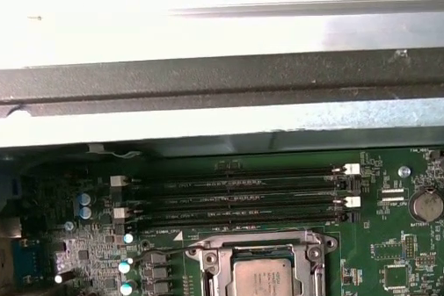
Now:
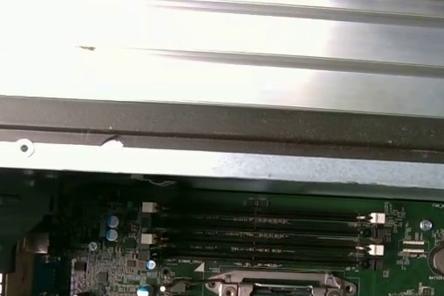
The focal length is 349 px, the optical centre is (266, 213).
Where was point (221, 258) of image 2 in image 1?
[198, 225]
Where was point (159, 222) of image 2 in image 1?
[130, 195]
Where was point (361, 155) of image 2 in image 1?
[285, 99]
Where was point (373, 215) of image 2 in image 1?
[347, 166]
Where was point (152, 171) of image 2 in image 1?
[65, 140]
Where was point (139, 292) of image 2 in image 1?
[120, 266]
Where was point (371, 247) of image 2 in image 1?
[347, 199]
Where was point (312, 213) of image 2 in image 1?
[286, 171]
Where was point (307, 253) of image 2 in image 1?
[284, 212]
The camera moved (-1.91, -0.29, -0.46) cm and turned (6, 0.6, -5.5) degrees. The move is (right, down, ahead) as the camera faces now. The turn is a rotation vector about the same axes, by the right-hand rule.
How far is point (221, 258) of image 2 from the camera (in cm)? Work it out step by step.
Same point in image 1: (198, 225)
Lens distortion: small
With the camera's turn undone = (198, 225) rotated by (-6, -0.6, 5.5) degrees = (191, 255)
Disparity in x = 191 - 221 = -30 px
Pixels from centre = 191 - 266 = -75 px
Depth = (focal length × move right - pixels from centre × move ahead) / disparity = (349 × (-1.91) - (-75) × (-0.46)) / (-30) = (-666.59 - 34.5) / (-30) = -701.09 / (-30) = 23.4 cm
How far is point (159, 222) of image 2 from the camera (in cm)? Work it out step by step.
Same point in image 1: (130, 195)
Lens distortion: small
With the camera's turn undone = (130, 195) rotated by (-6, -0.6, 5.5) degrees = (127, 218)
Disparity in x = 127 - 159 = -32 px
Pixels from centre = 127 - 266 = -139 px
Depth = (focal length × move right - pixels from centre × move ahead) / disparity = (349 × (-1.91) - (-139) × (-0.46)) / (-32) = (-666.59 - 63.94) / (-32) = -730.53 / (-32) = 22.8 cm
